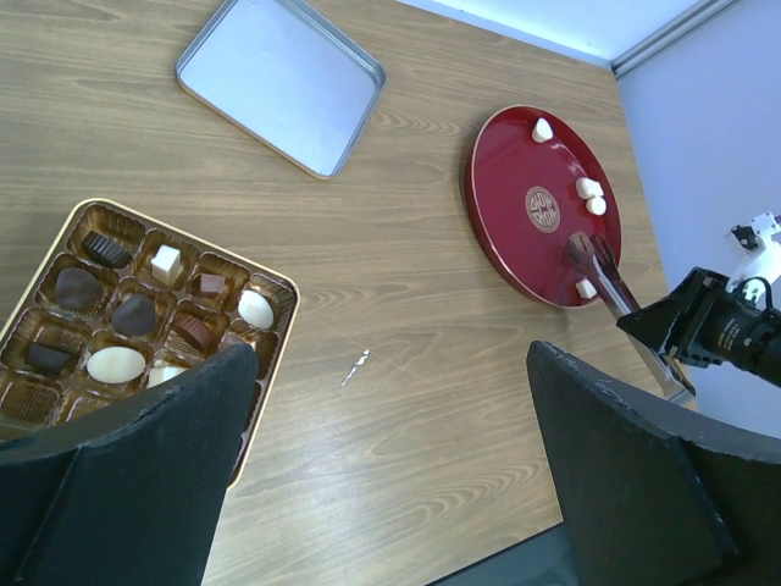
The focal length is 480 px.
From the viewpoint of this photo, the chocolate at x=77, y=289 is 354 millimeters away.
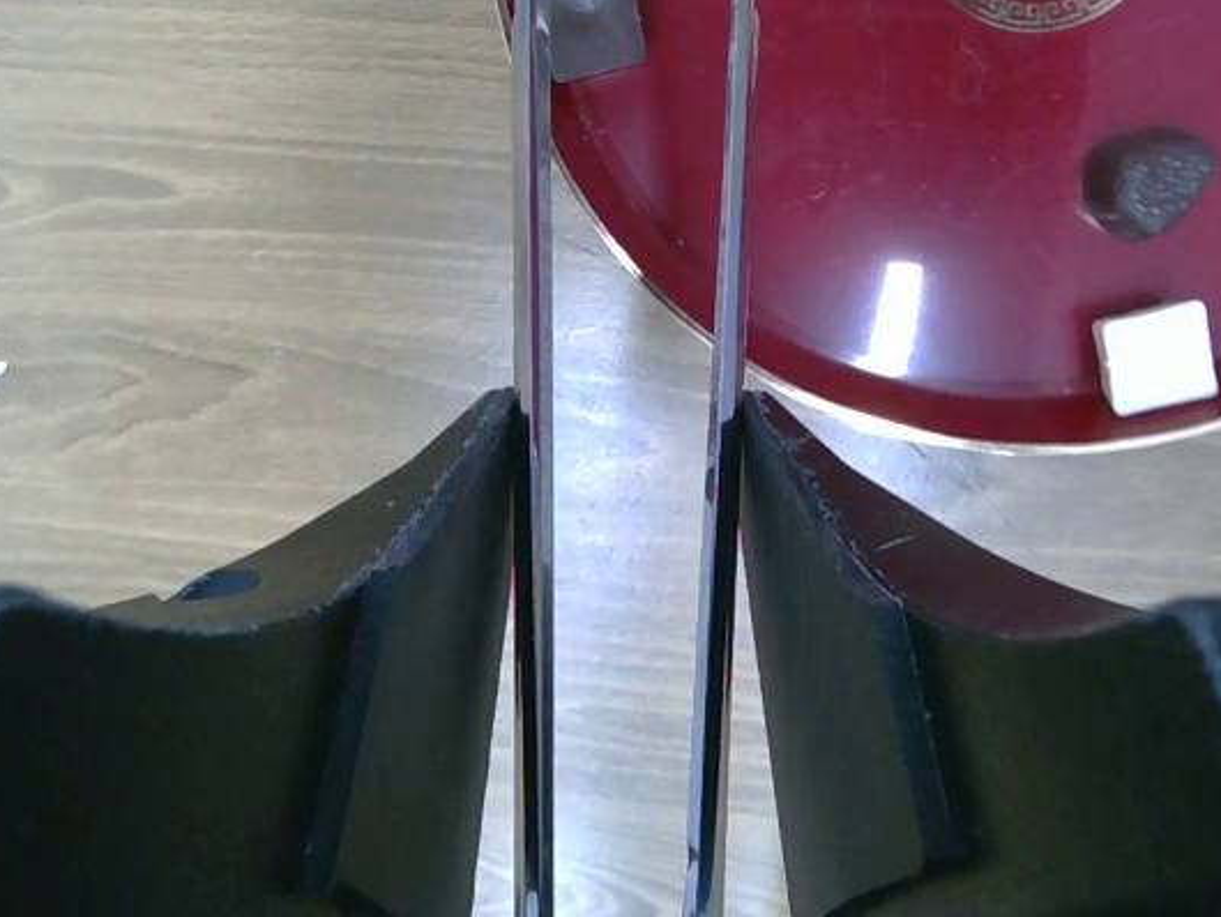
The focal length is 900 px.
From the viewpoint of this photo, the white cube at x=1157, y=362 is 254 millimeters away.
